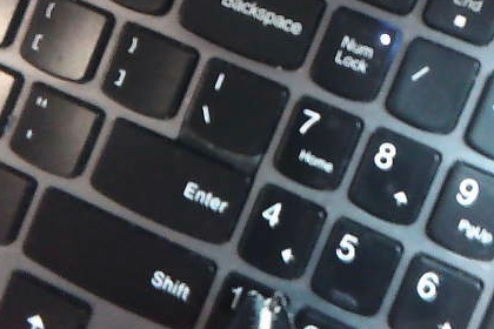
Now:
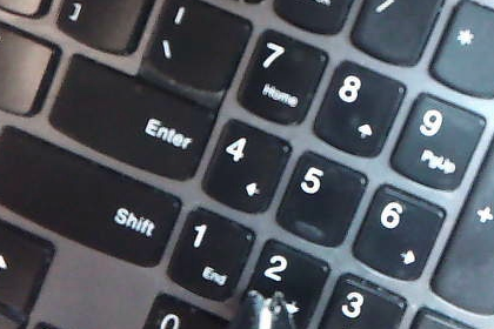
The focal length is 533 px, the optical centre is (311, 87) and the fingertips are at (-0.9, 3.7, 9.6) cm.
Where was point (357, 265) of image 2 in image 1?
out of view
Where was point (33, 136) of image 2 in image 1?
[74, 197]
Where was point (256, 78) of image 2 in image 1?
[293, 143]
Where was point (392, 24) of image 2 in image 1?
[427, 92]
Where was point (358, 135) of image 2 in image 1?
[393, 202]
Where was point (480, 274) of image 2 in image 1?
out of view
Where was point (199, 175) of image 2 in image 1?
[235, 240]
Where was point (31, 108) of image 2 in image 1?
[73, 170]
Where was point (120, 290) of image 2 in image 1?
out of view
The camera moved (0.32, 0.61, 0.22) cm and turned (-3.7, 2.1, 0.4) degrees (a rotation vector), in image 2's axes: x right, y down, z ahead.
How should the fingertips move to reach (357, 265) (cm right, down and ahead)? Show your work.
Match in image 1: out of view, so can't triangulate
Estimated depth ≈ 10.4 cm
Right of the camera = (x - centre x) · depth / focal length = (357 - 311) · 10.4 / 533 = 0.9 cm
Down from the camera = (y - centre y) · depth / focal length = (265 - 87) · 10.4 / 533 = 3.5 cm
From the fingertips = (right, down, depth) - fingertips = (0.9, 3.5, 10.4) - (-0.9, 3.7, 9.6) = (1.8, -0.2, 0.8) cm
If I closed now, would that point be between the fingertips? maybe
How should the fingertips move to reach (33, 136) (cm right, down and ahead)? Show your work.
Match in image 1: (74, 197)
Lens distortion: small
With the camera's turn undone = (74, 197) rotated by (3.7, -2.1, -0.4) degrees = (54, 165)
Disparity in y = 165 - 136 = 29 px
Pixels from centre = 165 - 87 = 78 px
Depth = (focal length · move down - pixels from centre · move ahead) / disparity = (533 · 0.61 - 78 · 0.22) / 29 = (325.13 - 17.16) / 29 = 307.97 / 29 = 10.6 cm
Right of the camera = (x - centre x) · depth / focal length = (33 - 311) · 10.6 / 533 = -5.5 cm
Down from the camera = (y - centre y) · depth / focal length = (136 - 87) · 10.6 / 533 = 1.0 cm
From the fingertips = (right, down, depth) - fingertips = (-5.5, 1.0, 10.6) - (-0.9, 3.7, 9.6) = (-4.6, -2.7, 1.0) cm
If I closed now, would that point be between the fingertips? no
